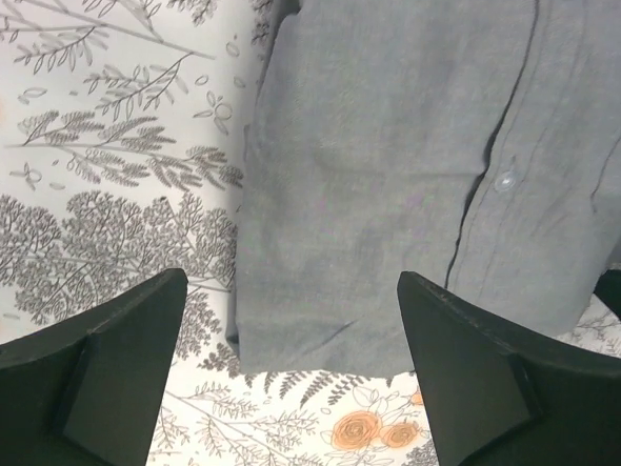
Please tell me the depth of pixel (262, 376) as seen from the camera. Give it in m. 0.274 m
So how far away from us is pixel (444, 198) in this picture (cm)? 21.3 cm
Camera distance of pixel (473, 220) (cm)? 22.0 cm
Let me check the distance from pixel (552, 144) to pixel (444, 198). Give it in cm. 5.8 cm
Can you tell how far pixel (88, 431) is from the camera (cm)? 8.1 cm
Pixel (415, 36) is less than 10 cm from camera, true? No
